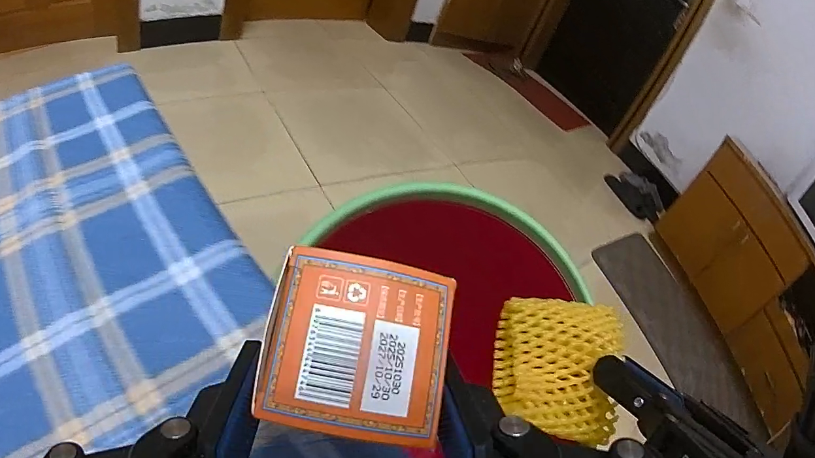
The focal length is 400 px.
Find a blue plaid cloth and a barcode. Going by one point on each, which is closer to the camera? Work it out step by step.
Blue plaid cloth: at (88, 283), depth ≈ 16.5 cm
Barcode: at (335, 330), depth ≈ 9.4 cm
Depths: 9.4 < 16.5
Closer: barcode
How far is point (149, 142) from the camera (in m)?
0.235
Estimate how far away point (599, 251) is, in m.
1.212
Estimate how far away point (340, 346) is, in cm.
9.2
